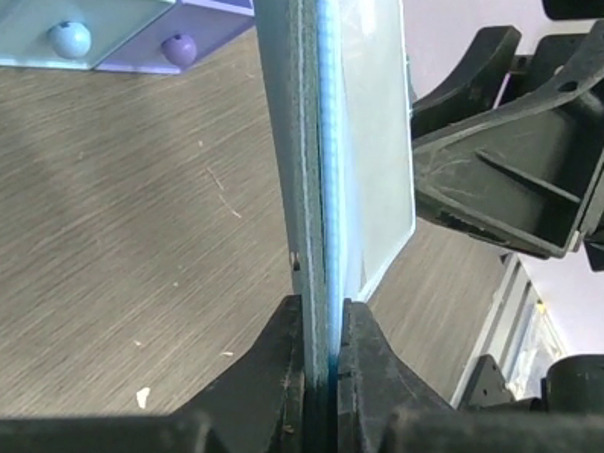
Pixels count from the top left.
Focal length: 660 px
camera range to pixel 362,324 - 12.2 cm
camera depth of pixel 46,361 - 30.0 cm
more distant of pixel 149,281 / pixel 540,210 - pixel 149,281
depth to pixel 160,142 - 40.3 cm
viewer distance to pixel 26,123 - 33.5 cm
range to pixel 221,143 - 44.7 cm
